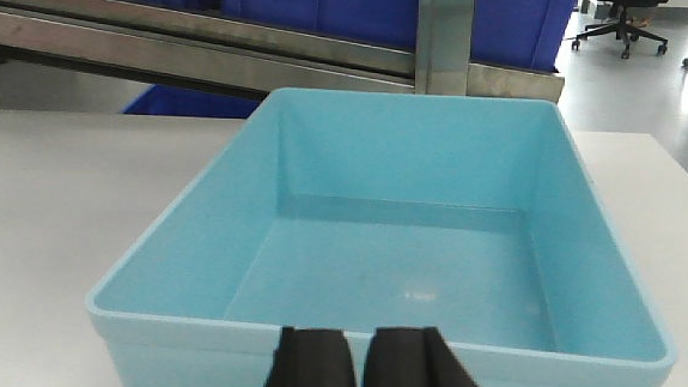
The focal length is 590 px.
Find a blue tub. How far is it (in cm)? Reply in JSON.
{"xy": [405, 265], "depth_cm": 45.6}
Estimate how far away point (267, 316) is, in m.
0.401
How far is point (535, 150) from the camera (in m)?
0.511
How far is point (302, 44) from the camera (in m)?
0.715
